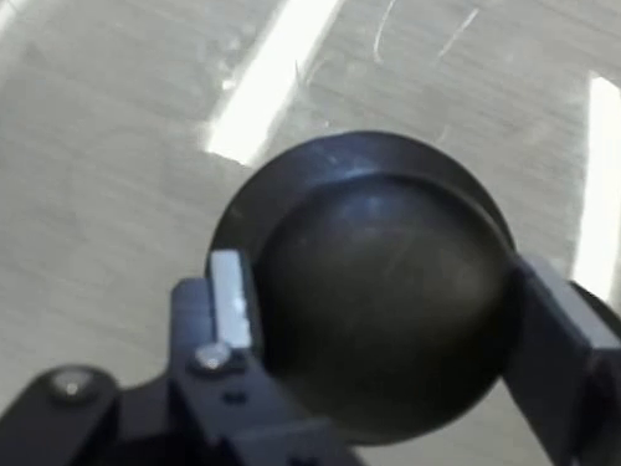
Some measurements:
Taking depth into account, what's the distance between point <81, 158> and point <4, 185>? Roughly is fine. 3 centimeters
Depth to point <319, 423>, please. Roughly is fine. 11 centimeters
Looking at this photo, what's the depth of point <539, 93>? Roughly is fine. 31 centimeters
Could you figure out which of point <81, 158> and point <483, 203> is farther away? Point <81, 158>
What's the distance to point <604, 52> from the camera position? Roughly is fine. 31 centimeters
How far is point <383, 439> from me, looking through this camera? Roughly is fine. 16 centimeters
